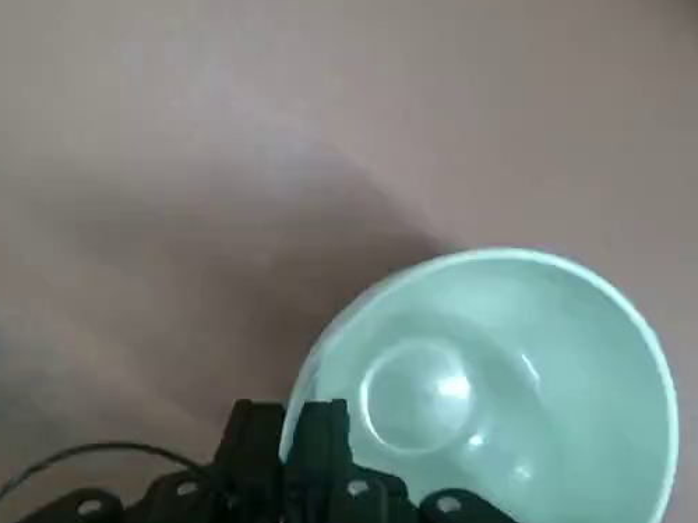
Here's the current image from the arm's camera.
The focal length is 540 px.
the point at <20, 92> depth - 200 mm.
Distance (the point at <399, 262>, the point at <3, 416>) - 173 mm.
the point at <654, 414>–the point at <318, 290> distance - 122 mm.
